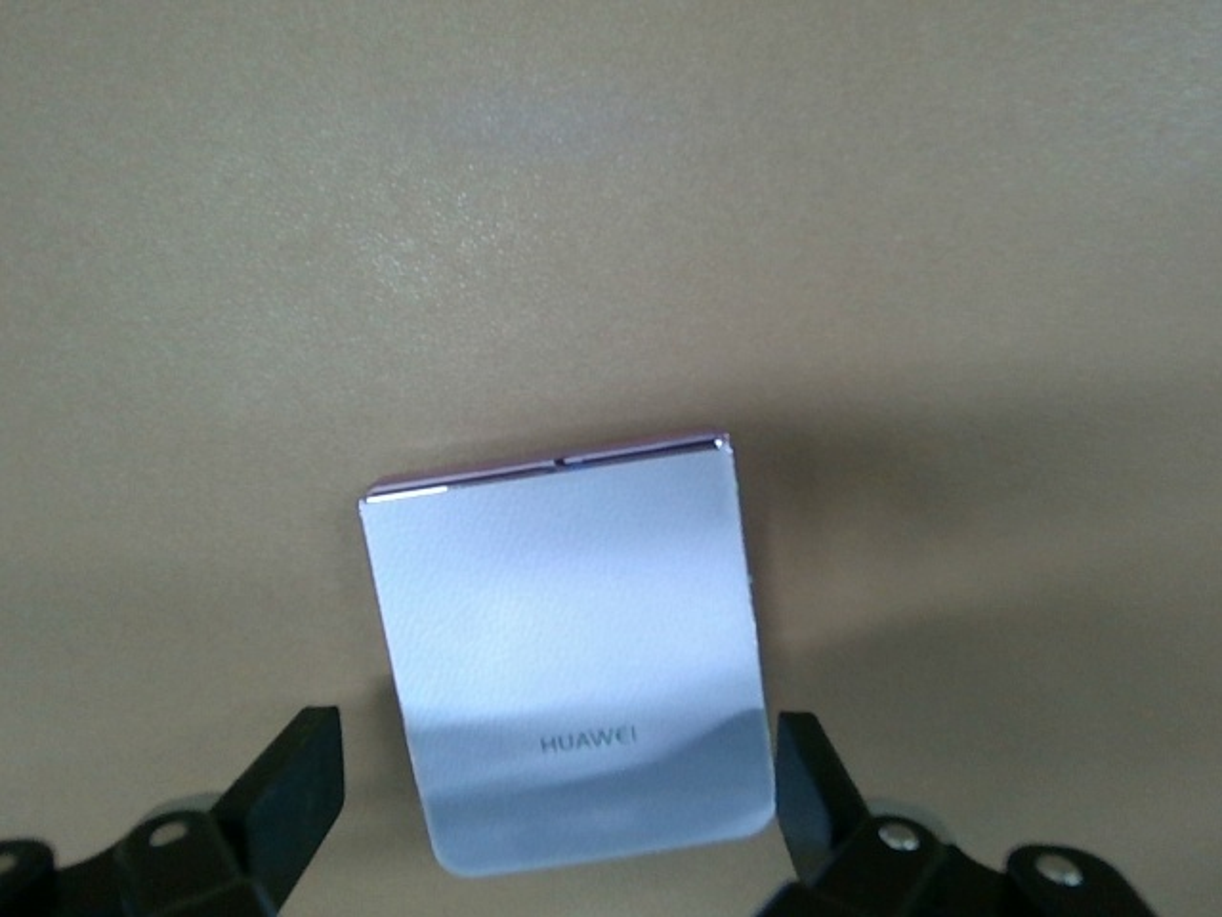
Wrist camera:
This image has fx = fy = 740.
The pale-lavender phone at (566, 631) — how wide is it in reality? 7.1cm
